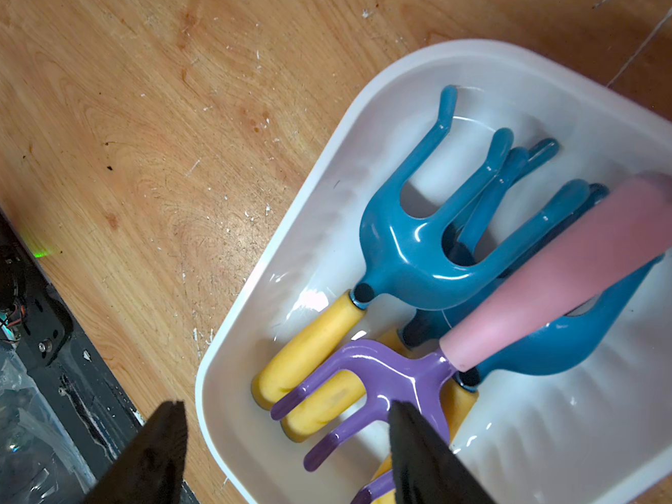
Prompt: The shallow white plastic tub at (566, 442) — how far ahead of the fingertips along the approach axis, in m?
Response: 0.036 m

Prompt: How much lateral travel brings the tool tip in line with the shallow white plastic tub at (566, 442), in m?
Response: 0.123 m right

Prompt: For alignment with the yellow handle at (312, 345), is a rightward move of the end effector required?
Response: yes

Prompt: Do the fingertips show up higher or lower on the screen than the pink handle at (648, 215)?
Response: lower

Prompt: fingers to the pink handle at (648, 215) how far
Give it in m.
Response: 0.140 m

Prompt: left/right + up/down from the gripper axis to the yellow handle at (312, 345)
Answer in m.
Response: 0.010 m right, 0.066 m down

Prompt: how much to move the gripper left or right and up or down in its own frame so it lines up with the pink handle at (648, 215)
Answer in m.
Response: 0.126 m right, 0.037 m up

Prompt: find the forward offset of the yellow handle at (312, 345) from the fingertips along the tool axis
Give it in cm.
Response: 9.6 cm

